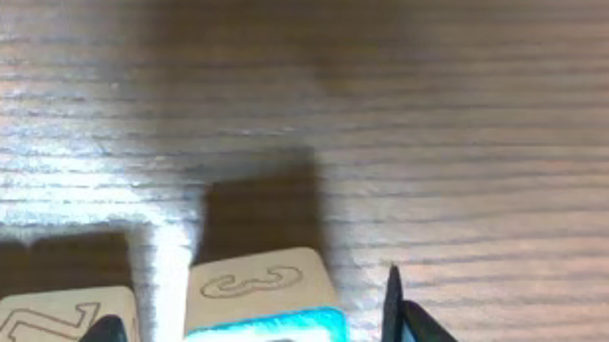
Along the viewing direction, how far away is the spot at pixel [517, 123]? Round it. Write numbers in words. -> fourteen centimetres
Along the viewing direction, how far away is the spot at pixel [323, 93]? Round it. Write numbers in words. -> fourteen centimetres
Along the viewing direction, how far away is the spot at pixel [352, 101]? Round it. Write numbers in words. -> fourteen centimetres
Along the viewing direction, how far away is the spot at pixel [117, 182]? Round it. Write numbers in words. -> fourteen centimetres
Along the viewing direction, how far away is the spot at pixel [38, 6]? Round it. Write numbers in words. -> twelve centimetres
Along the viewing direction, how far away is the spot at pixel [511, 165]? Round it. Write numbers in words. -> fifteen centimetres
